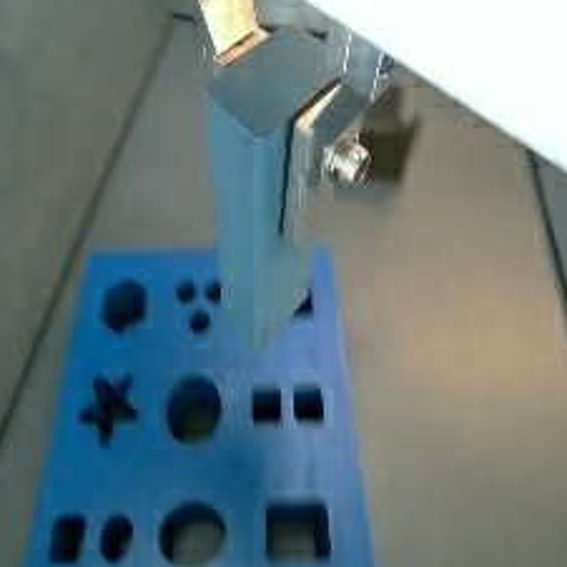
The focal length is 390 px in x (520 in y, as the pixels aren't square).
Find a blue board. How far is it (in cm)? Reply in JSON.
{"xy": [169, 432], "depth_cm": 30.2}
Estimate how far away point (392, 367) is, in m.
0.37
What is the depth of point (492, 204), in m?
0.46
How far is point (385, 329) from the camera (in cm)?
38.7
